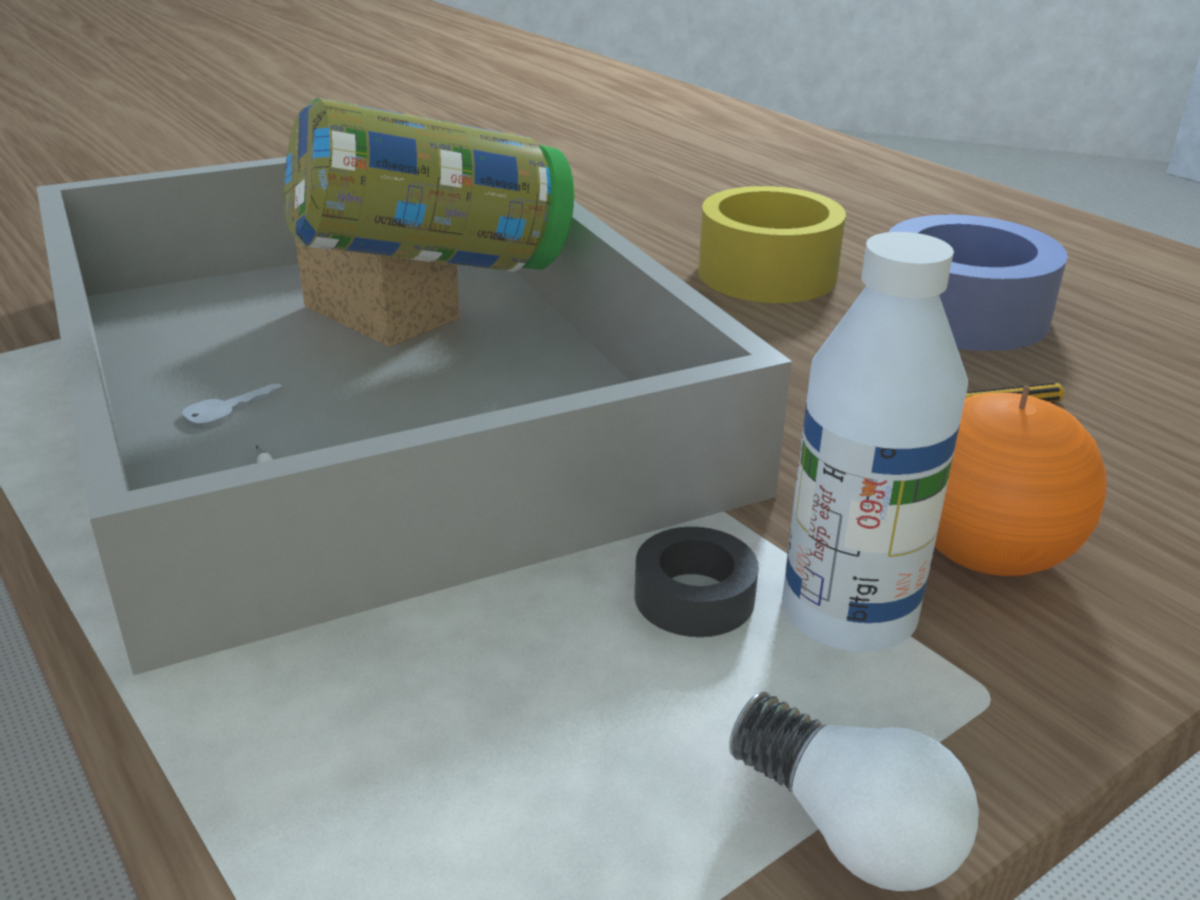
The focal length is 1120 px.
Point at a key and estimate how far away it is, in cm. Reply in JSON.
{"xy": [223, 409], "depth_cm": 60.4}
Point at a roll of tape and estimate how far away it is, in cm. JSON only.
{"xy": [768, 251], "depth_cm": 73.1}
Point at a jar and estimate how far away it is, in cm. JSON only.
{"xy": [424, 189], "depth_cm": 58.9}
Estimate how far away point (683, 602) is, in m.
0.453
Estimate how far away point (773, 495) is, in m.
0.549
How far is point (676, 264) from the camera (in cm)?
80.5
